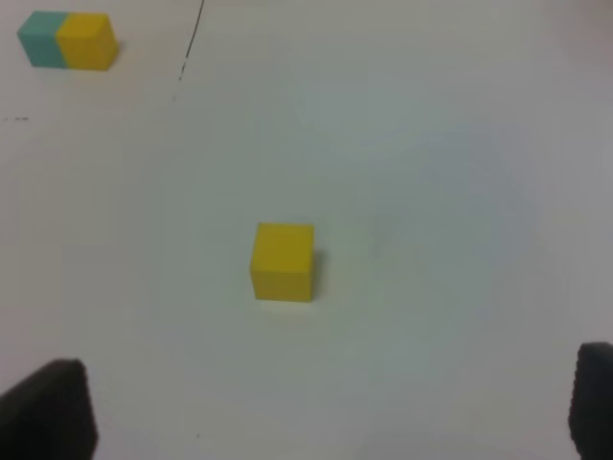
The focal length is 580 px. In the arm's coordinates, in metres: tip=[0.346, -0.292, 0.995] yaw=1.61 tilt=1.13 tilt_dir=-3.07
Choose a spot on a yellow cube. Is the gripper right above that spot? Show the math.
Yellow cube: pixel (283, 261)
Going straight down, the gripper lands: below the picture
Offset right in the picture ≈ -0.023 m
Offset up in the picture ≈ 0.183 m
Picture right, in the arm's axes = (cos(yaw), sin(yaw)) = (cos(1.61), sin(1.61)) = (-0.039, 0.999)
Picture up, in the arm's axes = (-sin(yaw), cos(yaw)) = (-0.999, -0.039)
Move = offset right × picture right + offset up × picture up = -0.023 × (-0.039, 0.999) + 0.183 × (-0.999, -0.039) = (-0.182, -0.030) m
Target = tip + move = (0.346, -0.292) + (-0.182, -0.030) = (0.164, -0.322) m
Distance to move = √((-0.182)² + (-0.030)²) = 0.184 m
Lined up (within 0.02 m)? 0.184 ≥ 0.02, so no
